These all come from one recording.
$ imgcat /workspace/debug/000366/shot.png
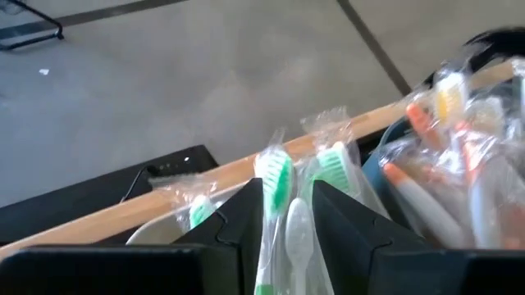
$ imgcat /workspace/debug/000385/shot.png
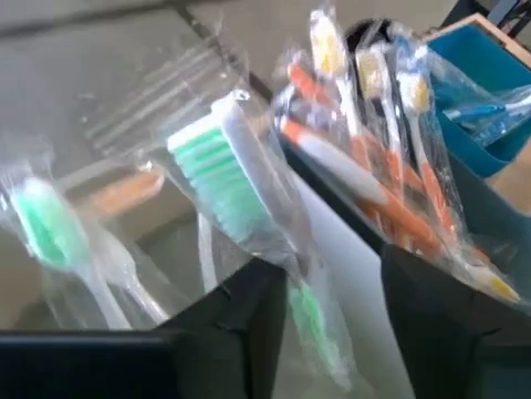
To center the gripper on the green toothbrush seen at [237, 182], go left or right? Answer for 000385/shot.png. left
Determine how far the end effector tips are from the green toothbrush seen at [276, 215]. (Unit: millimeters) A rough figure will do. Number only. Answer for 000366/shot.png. 27
